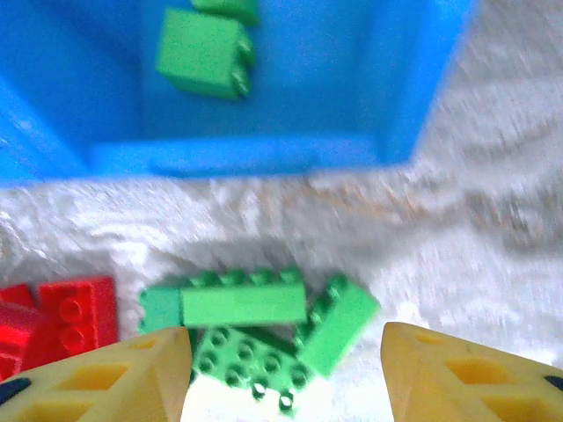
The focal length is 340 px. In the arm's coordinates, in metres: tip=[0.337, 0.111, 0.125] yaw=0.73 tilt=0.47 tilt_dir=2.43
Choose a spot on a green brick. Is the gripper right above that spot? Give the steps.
Green brick: at (260, 298)
Going straight down, the gripper lands at: (296, 284)
Error right in the image ≈ -0.019 m
Error up in the image ≈ -0.007 m
Image right, in the arm's axes = (cos(yaw), sin(yaw)) = (cos(0.73), sin(0.73)) = (0.745, 0.667)
Image up, in the arm's axes = (-sin(yaw), cos(yaw)) = (-0.667, 0.745)
Move = error right * image right + error up * image up = -0.019 * (0.745, 0.667) + (-0.007) * (-0.667, 0.745) = (-0.009, -0.018) m
New position = tip + move = (0.337, 0.111) + (-0.009, -0.018) = (0.328, 0.093) m
Length of the move = sqrt((-0.009)^2 + (-0.018)^2) = 0.02012 m
Lined up (within 0.02 m)? 0.02012 >= 0.02, so no
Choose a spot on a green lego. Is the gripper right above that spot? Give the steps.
Green lego: at (206, 56)
Going straight down, the gripper lands at: (296, 284)
Error right in the image ≈ -0.042 m
Error up in the image ≈ 0.115 m
Image right, in the arm's axes = (cos(yaw), sin(yaw)) = (cos(0.73), sin(0.73)) = (0.745, 0.667)
Image up, in the arm's axes = (-sin(yaw), cos(yaw)) = (-0.667, 0.745)
Move = error right * image right + error up * image up = -0.042 * (0.745, 0.667) + 0.115 * (-0.667, 0.745) = (-0.108, 0.058) m
New position = tip + move = (0.337, 0.111) + (-0.108, 0.058) = (0.229, 0.169) m
Length of the move = sqrt((-0.108)^2 + 0.058^2) = 0.123 m
Lined up (within 0.02 m)? 0.123 >= 0.02, so no
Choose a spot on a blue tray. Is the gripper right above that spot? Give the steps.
Blue tray: at (347, 75)
Going straight down, the gripper lands at: (296, 284)
Error right in the image ≈ 0.031 m
Error up in the image ≈ 0.114 m
Image right, in the arm's axes = (cos(yaw), sin(yaw)) = (cos(0.73), sin(0.73)) = (0.745, 0.667)
Image up, in the arm's axes = (-sin(yaw), cos(yaw)) = (-0.667, 0.745)
Move = error right * image right + error up * image up = 0.031 * (0.745, 0.667) + 0.114 * (-0.667, 0.745) = (-0.053, 0.106) m
New position = tip + move = (0.337, 0.111) + (-0.053, 0.106) = (0.284, 0.217) m
Length of the move = sqrt((-0.053)^2 + 0.106^2) = 0.119 m
Lined up (within 0.02 m)? 0.119 >= 0.02, so no
